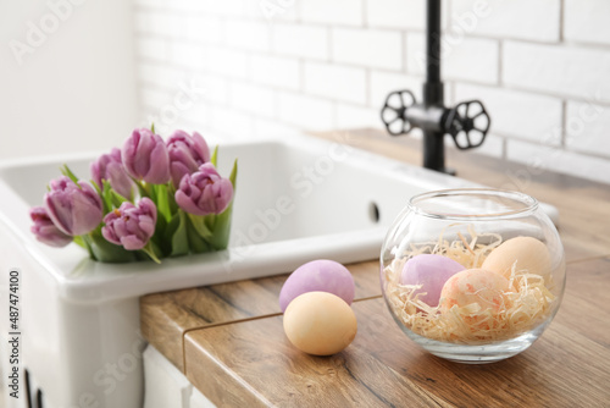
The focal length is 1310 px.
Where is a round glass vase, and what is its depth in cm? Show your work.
Location: (473, 274)
Opposite edges: (381, 262), (564, 284)
Apparent span = √((564 − 381)² + (284 − 262)²) = 184 px
Actual span ≈ 14.3 cm
Depth = focal length × actual span / apparent span = 1310 × 14.3 / 184 = 101.8 cm
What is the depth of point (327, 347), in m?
1.055
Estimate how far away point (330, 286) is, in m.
1.118
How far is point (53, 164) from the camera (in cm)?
173.1
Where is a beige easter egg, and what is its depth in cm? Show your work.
Location: (320, 323)
Opposite edges: (284, 315), (356, 330)
Apparent span = √((356 − 284)² + (330 − 315)²) = 74 px
Actual span ≈ 5.9 cm
Depth = focal length × actual span / apparent span = 1310 × 5.9 / 74 = 104.4 cm
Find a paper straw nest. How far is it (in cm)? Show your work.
Location: (472, 314)
Opposite edges: (386, 287), (550, 306)
Apparent span = √((550 − 386)² + (306 − 287)²) = 165 px
Actual span ≈ 12.7 cm
Depth = focal length × actual span / apparent span = 1310 × 12.7 / 165 = 100.8 cm
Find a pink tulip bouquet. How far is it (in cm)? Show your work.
Location: (142, 200)
Opposite edges: (32, 220), (234, 186)
Apparent span = √((234 − 32)² + (220 − 186)²) = 205 px
Actual span ≈ 19.5 cm
Depth = focal length × actual span / apparent span = 1310 × 19.5 / 205 = 124.6 cm
